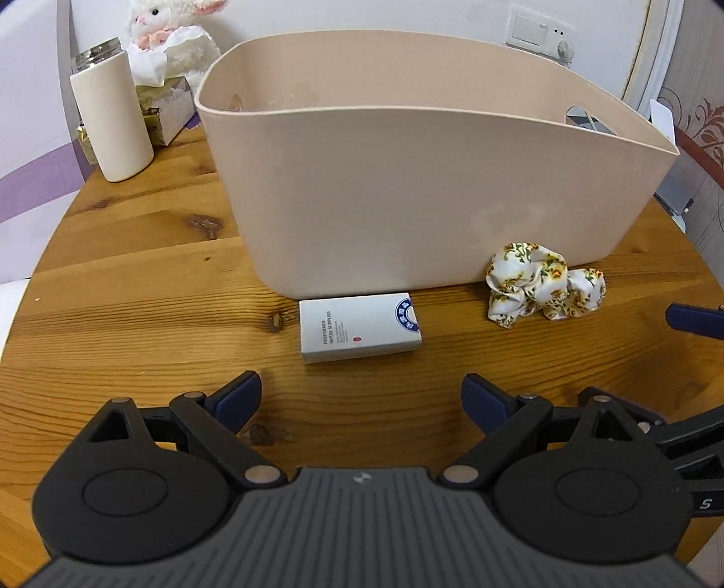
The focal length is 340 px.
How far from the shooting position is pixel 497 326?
0.617ft

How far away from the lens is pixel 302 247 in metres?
0.14

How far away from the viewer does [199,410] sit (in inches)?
3.33

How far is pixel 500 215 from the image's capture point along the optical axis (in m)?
0.14

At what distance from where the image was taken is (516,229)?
0.15 metres

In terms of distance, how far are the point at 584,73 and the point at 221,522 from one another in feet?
2.89

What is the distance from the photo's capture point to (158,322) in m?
0.18

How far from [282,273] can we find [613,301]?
234 millimetres

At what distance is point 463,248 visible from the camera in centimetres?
16.0

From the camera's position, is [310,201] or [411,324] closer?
[310,201]

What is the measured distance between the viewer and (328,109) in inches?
3.57

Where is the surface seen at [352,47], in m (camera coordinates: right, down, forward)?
(-0.009, -0.208, 0.227)

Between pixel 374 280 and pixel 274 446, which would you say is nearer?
pixel 274 446

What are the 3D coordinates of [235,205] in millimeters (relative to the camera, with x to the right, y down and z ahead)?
(-55, -39, 134)

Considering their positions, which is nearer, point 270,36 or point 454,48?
point 270,36

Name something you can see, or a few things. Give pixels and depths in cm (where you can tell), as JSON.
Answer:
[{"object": "floral fabric scrunchie", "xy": [543, 284], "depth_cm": 15.2}, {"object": "cream flask", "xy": [113, 113], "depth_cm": 22.0}, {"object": "small white box", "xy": [360, 327], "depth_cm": 16.7}, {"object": "round wooden table", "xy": [135, 295], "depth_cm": 19.1}, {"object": "white plush lamb", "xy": [176, 27]}, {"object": "beige plastic basket", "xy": [407, 180], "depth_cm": 11.9}]

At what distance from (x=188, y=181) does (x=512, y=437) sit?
31.4cm

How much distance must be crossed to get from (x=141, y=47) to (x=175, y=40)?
0.06m
